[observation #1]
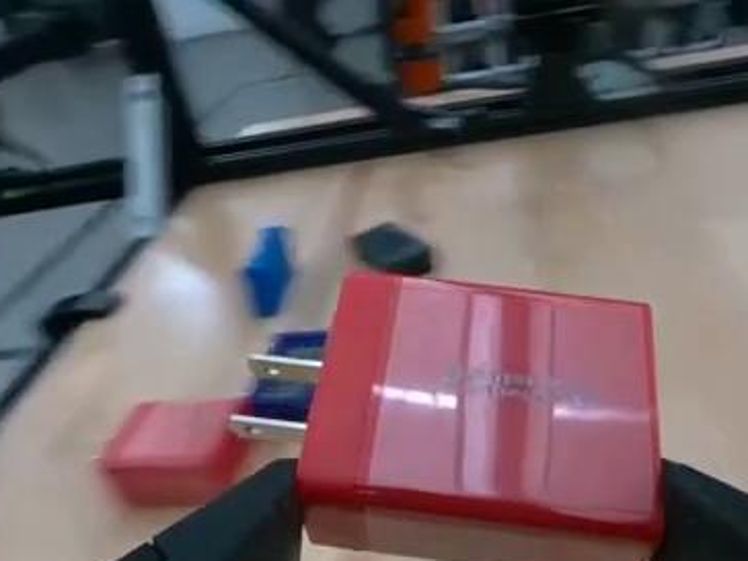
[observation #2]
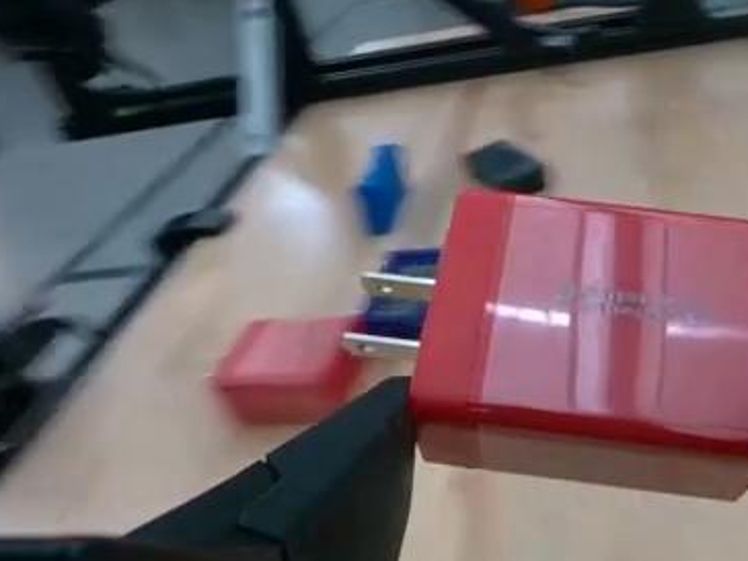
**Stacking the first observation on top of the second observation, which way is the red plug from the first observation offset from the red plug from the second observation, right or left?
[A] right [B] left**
[B]

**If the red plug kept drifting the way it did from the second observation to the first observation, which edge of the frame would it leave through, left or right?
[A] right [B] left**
[B]

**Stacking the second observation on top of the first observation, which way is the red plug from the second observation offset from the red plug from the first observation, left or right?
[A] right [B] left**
[A]

